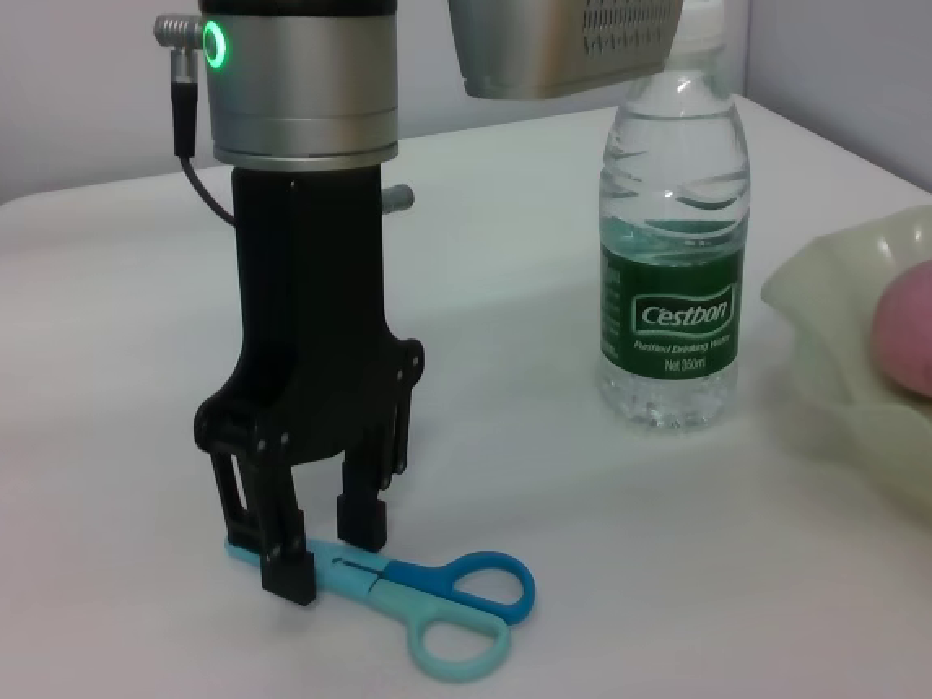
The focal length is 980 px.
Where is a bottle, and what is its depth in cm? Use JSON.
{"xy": [674, 178], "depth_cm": 37.5}
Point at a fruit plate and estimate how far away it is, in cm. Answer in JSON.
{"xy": [919, 447], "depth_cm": 33.3}
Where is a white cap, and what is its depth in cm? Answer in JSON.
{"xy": [700, 33], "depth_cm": 35.6}
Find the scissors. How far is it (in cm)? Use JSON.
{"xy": [413, 594], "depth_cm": 34.5}
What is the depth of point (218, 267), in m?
0.605
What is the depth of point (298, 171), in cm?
27.8
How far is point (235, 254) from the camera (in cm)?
62.1
